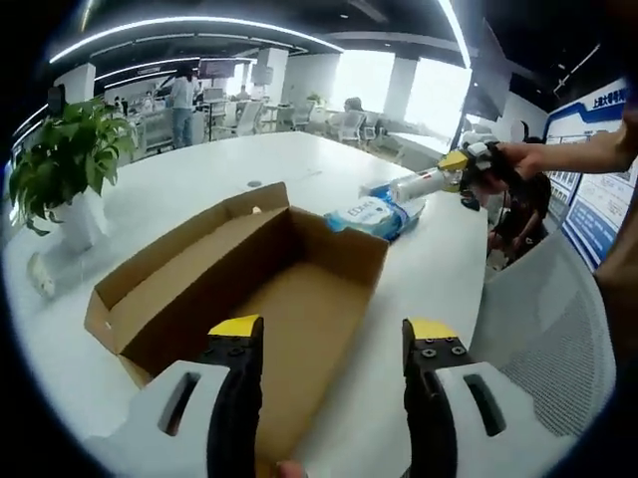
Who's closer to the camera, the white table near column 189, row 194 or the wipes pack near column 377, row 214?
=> wipes pack
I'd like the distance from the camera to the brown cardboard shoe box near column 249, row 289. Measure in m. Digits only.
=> 0.265
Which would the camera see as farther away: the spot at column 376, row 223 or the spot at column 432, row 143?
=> spot at column 432, row 143
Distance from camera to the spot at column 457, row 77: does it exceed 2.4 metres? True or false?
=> True.
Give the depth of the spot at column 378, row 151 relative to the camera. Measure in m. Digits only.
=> 4.078
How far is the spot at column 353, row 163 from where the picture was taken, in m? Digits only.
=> 0.831
